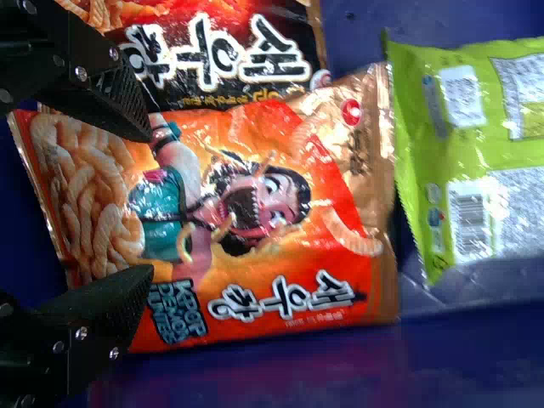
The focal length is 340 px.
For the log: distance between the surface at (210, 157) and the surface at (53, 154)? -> They're about 9.2 centimetres apart.
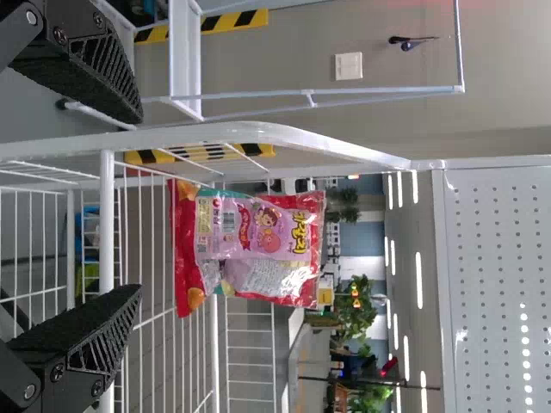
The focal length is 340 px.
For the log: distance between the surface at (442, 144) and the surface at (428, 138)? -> They're about 17.9 centimetres apart.
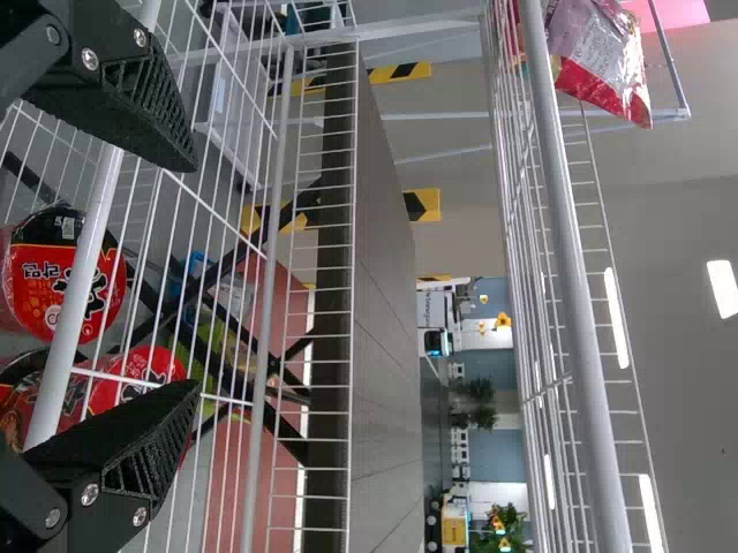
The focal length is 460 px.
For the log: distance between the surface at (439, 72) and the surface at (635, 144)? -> They're about 80.9 centimetres apart.
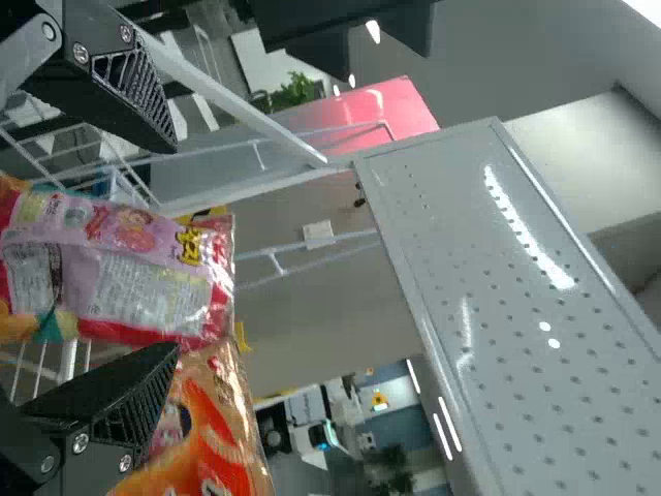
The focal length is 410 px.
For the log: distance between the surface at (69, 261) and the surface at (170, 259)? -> They're about 8.2 centimetres apart.
